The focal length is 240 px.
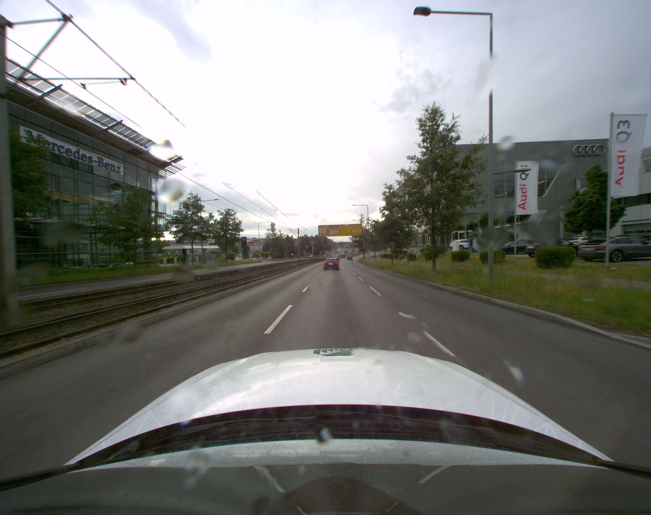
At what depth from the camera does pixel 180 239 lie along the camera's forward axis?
37.7 meters

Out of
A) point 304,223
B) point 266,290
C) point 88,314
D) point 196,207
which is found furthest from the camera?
point 304,223

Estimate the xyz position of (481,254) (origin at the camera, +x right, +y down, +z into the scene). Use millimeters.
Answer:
(13611, -169, 21886)

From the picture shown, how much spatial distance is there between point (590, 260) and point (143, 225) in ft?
129

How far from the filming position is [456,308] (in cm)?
699

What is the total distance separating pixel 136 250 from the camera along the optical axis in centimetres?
2718

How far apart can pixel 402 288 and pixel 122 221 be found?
28293 millimetres

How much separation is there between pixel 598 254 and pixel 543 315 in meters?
15.9

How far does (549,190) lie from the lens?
45.1m

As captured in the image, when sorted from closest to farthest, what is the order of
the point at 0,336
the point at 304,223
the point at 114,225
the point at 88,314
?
1. the point at 0,336
2. the point at 88,314
3. the point at 114,225
4. the point at 304,223

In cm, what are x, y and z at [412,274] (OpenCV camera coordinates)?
(586, 128, 1728)

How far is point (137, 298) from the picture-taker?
9715mm

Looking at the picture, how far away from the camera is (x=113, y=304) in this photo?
8.58 meters

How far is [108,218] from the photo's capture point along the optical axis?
23.7 metres

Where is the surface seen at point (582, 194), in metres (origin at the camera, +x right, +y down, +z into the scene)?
(19.75, -4.78, 19.03)

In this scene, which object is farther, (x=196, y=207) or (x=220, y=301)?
(x=196, y=207)

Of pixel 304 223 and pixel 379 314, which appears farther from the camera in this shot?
pixel 304 223

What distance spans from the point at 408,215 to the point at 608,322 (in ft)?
41.5

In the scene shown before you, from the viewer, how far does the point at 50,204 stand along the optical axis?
1840cm

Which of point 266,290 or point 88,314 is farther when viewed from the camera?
point 266,290

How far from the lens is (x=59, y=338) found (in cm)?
487

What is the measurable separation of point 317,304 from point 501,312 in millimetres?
5168

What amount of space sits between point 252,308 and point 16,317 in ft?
18.4
